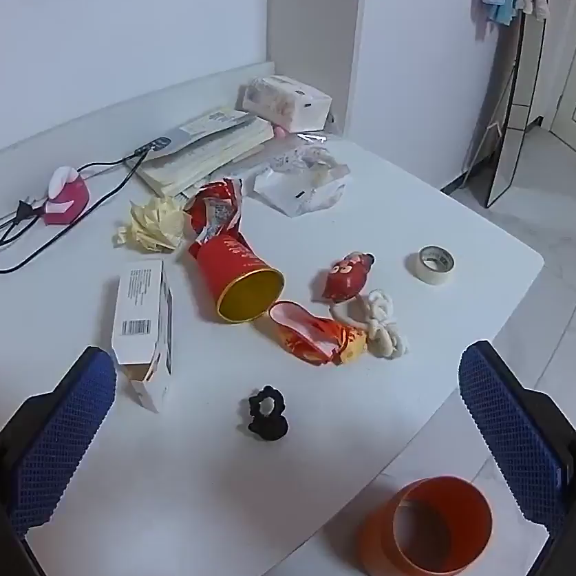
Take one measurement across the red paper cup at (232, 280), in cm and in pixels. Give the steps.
Physical span: about 6.4 cm
Endpoints: (215, 303), (254, 253)
Span in pixels = sqrt((254 - 215)^2 + (303 - 253)^2) = 63 px
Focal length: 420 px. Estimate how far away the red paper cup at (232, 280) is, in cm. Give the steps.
Depth = focal length * physical span / span in pixels = 420 * 6.4 / 63 = 42.7 cm
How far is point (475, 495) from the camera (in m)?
0.675
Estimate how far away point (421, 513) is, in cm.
81.8
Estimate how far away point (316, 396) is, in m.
0.369
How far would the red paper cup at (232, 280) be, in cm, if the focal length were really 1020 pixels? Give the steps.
Depth = focal length * physical span / span in pixels = 1020 * 6.4 / 63 = 103.6 cm
